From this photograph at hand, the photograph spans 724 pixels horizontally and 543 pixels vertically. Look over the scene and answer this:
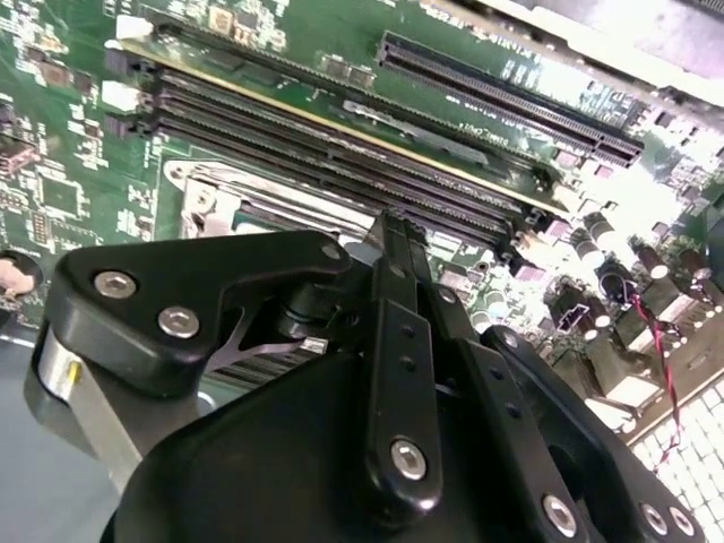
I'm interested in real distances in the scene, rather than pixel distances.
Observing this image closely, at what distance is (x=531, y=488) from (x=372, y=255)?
76 millimetres

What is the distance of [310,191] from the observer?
17.1 centimetres

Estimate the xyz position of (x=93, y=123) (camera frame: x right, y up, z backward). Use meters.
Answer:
(-0.097, 0.053, -0.162)

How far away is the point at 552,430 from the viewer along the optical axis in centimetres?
9.8

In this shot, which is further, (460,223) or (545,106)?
(460,223)

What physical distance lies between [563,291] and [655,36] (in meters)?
0.130

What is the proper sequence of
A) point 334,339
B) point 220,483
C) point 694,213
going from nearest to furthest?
point 220,483, point 334,339, point 694,213

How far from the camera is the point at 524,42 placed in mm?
74

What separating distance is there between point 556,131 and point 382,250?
6.7 cm

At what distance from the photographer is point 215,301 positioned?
79mm

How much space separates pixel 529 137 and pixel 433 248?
0.179 feet

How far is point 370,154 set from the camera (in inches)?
6.24

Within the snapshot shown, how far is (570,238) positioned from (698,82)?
103mm

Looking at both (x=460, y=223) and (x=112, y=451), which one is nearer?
(x=112, y=451)

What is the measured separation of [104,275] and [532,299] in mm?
166

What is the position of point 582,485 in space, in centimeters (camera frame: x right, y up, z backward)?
(4.4, -4.3, -8.8)

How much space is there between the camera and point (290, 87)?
132 millimetres

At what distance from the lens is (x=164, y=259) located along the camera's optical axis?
0.082m

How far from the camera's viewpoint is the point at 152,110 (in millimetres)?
148

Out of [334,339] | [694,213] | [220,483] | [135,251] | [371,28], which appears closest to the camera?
[220,483]

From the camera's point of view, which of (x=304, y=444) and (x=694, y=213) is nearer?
(x=304, y=444)

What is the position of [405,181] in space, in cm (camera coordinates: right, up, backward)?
(1.6, 3.1, -16.1)

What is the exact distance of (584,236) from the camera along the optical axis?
17.2cm
